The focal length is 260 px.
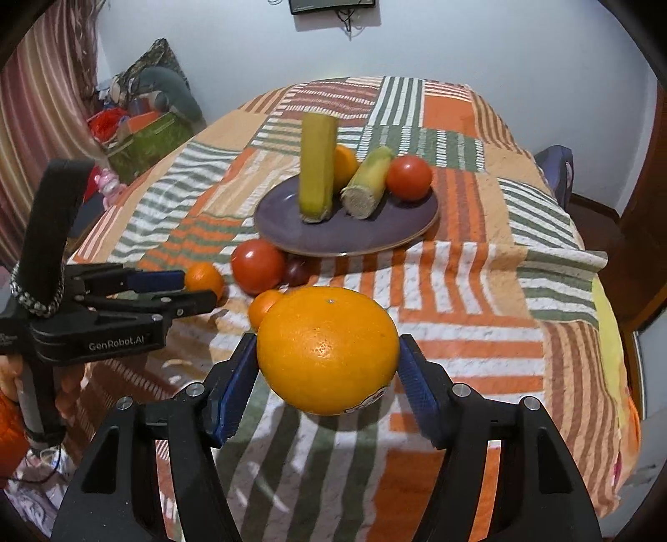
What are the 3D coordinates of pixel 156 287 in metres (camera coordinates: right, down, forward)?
(-0.144, 0.010, 0.184)

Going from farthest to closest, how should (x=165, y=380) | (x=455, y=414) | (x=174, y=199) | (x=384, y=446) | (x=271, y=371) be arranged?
(x=174, y=199), (x=165, y=380), (x=384, y=446), (x=271, y=371), (x=455, y=414)

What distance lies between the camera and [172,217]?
1.075ft

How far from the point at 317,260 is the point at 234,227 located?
0.130 metres

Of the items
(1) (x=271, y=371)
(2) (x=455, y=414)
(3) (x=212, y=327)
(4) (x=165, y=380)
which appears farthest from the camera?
(3) (x=212, y=327)

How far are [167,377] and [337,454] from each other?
0.416 feet

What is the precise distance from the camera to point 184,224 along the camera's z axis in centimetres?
31.1

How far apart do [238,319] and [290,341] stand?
0.111 m

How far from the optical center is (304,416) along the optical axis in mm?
140

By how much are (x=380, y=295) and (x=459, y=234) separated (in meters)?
0.109

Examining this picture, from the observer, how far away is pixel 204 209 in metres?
0.316

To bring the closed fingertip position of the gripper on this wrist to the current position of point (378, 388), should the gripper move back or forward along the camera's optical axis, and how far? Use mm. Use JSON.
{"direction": "back", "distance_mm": 31}

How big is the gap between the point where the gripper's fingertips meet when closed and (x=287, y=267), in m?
0.098

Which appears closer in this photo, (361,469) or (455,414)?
(455,414)

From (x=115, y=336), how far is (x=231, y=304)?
11.4cm

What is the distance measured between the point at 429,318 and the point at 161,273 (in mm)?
215

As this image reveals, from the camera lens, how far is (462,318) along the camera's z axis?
0.162 m

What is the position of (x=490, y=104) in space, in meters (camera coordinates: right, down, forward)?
(0.835, -0.880, 0.892)

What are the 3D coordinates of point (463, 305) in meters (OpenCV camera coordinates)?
(0.103, 0.022, 0.174)

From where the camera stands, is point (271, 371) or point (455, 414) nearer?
point (455, 414)

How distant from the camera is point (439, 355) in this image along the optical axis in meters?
0.149

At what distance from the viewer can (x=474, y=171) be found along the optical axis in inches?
13.50

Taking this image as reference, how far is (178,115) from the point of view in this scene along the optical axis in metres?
1.162

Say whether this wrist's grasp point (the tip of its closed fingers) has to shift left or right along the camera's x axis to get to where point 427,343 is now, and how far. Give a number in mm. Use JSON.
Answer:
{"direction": "right", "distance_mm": 64}

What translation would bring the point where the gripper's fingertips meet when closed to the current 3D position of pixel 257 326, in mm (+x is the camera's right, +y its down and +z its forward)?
(-49, -2, 45)

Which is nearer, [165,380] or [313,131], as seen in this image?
[165,380]

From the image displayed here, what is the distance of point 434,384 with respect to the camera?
78 millimetres
